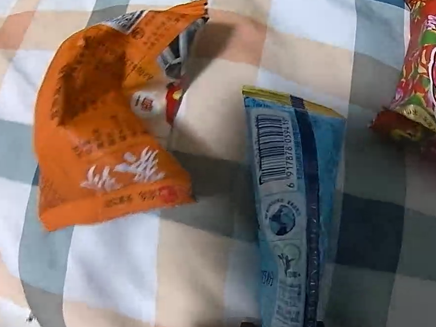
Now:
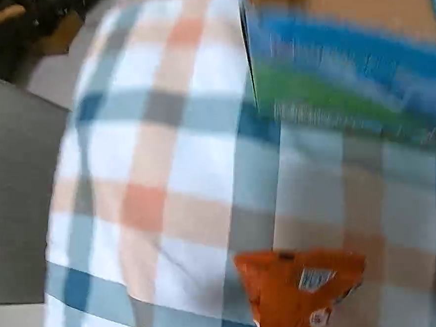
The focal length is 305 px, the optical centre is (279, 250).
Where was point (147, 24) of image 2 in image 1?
out of view
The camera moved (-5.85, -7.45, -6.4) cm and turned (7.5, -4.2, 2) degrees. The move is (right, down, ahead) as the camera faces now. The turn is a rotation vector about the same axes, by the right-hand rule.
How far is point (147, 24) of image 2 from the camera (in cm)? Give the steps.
Match in image 1: out of view, so can't triangulate
Depth by eye ≈ 17.6 cm
